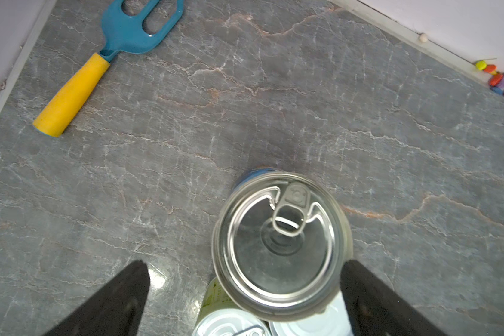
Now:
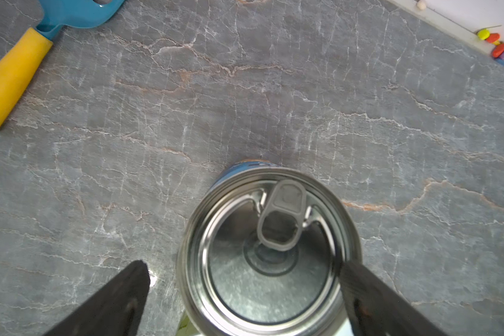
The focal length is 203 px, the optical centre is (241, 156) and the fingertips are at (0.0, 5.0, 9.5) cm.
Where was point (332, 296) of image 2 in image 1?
[328, 275]
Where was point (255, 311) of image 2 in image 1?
[267, 282]
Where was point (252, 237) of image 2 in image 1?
[268, 224]
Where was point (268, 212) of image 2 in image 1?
[281, 206]
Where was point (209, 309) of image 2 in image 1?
[233, 278]
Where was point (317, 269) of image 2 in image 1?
[317, 253]
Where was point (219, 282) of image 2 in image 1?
[241, 257]
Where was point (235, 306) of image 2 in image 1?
[253, 277]
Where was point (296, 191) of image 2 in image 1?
[303, 191]
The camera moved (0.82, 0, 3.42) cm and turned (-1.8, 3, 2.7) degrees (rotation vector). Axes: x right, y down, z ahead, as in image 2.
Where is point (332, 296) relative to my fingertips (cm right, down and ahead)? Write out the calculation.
Match in image 1: (328, 275)
Lens distortion: small
Without the rotation = (328, 275) rotated by (1.8, -3, -2.7) degrees = (319, 260)
Shift in y = 260 − 296 = -36 px
Pixels from centre = 260 − 156 = 104 px
Depth = (focal length × move down − pixels from centre × move ahead) / shift = (203 × 0 − 104 × 3.42) / (-36) = (0 − 355.68) / (-36) = -355.68 / (-36) = 9.9 cm
Right of the camera ≈ 4.4 cm
Down from the camera ≈ 6.4 cm
From the fingertips = (right, down, depth) − fingertips = (4.4, 6.4, 9.9) − (0.0, 5.0, 9.5) = (4.4, 1.4, 0.4) cm
Between the fingers? maybe
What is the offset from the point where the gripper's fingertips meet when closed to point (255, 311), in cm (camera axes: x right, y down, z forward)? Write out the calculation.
Match in image 1: (267, 282)
Lens distortion: small
Without the rotation = (267, 282) rotated by (1.8, -3, -2.7) degrees = (261, 272)
Shift in y = 272 − 311 = -39 px
Pixels from centre = 272 − 156 = 116 px
Depth = (focal length × move down − pixels from centre × move ahead) / shift = (203 × 0 − 116 × 3.42) / (-39) = (0 − 396.72) / (-39) = -396.72 / (-39) = 10.2 cm
Right of the camera ≈ 0.7 cm
Down from the camera ≈ 7.3 cm
From the fingertips = (right, down, depth) − fingertips = (0.7, 7.3, 10.2) − (0.0, 5.0, 9.5) = (0.7, 2.3, 0.7) cm
Between the fingers? no
